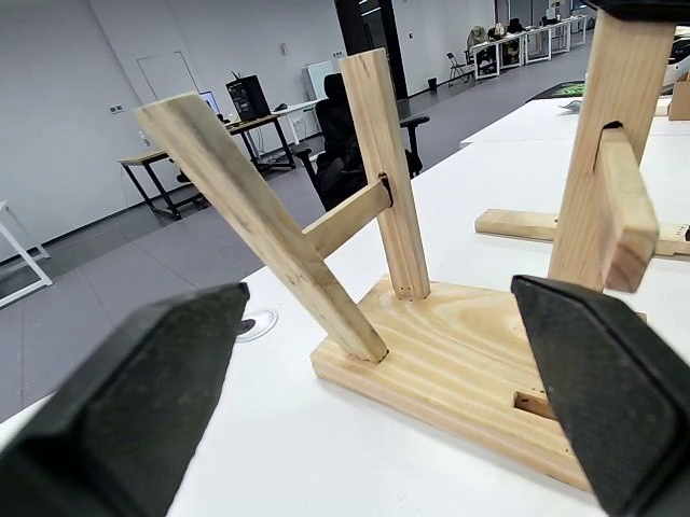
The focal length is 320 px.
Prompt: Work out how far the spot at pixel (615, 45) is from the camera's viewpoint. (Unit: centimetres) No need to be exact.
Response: Roughly 14 cm.

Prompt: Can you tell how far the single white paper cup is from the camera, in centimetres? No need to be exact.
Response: I don't see the single white paper cup anywhere in the frame.

